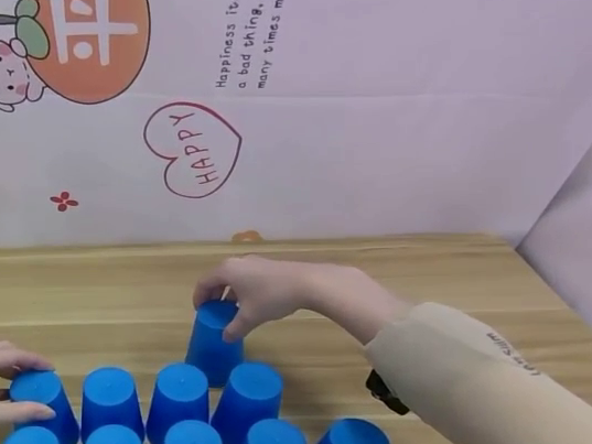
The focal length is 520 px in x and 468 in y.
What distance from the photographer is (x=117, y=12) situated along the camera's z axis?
50.7cm

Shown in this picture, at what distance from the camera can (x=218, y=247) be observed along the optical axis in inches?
28.61

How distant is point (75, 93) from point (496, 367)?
0.47m

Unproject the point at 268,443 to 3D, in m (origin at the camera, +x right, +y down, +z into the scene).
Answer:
(-0.016, 0.182, 0.384)

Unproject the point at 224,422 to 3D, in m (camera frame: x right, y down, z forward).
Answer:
(-0.054, 0.187, 0.431)

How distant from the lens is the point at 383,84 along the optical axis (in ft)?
2.08

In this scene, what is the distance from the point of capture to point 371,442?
411mm

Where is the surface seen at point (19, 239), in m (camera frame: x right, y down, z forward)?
(-0.359, 0.018, 0.640)

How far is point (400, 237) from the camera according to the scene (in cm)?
80.5

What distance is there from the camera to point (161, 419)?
406 millimetres

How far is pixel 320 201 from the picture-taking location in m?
0.73

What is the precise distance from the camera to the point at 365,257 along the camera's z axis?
0.75 m

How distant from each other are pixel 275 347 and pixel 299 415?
76 mm

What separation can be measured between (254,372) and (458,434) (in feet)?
0.50

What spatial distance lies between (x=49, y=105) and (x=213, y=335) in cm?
32.5

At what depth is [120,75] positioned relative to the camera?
545 mm
